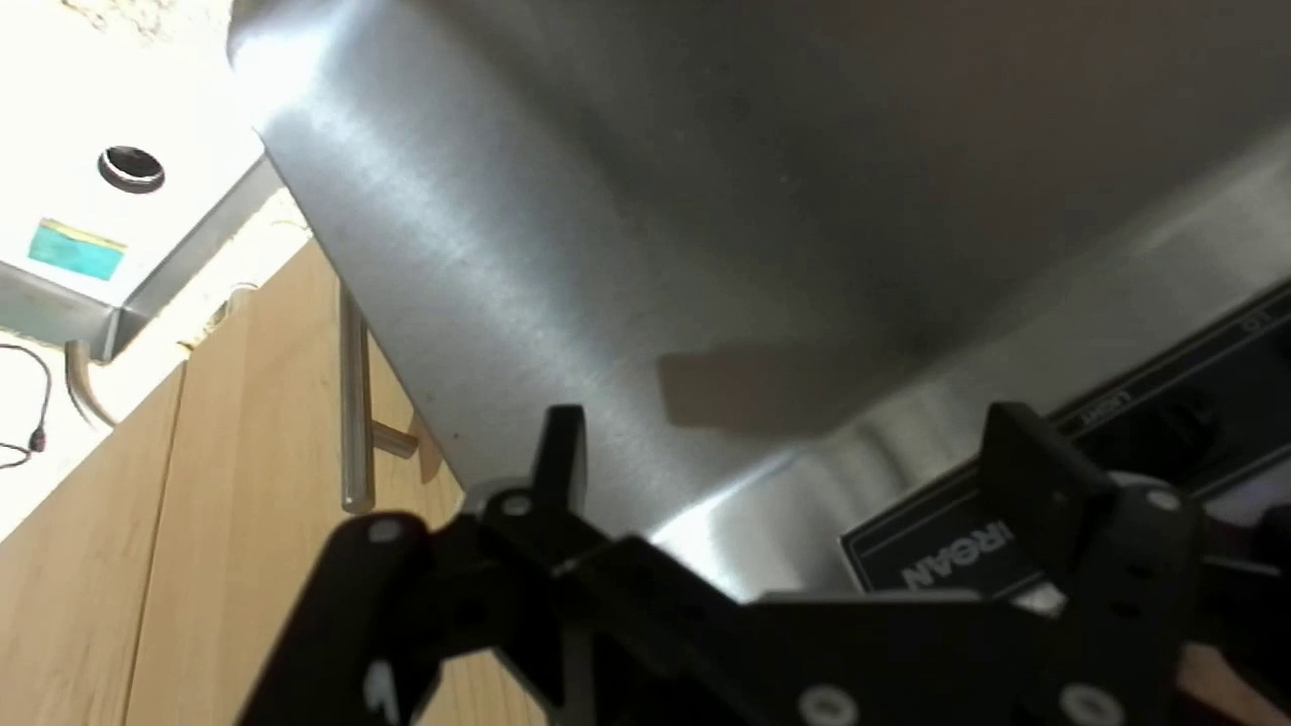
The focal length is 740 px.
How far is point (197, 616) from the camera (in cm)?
35.6
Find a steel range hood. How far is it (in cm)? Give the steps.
Position in the image: (782, 228)
Endpoints: (355, 298), (1251, 298)
Span in pixels = 1251 - 355 = 896 px
Actual span ≈ 19.6 cm
Distance from the camera = focal length × actual span / span in pixels = 740 × 19.6 / 896 = 16.2 cm
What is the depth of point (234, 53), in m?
0.15
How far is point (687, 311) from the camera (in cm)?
17.7
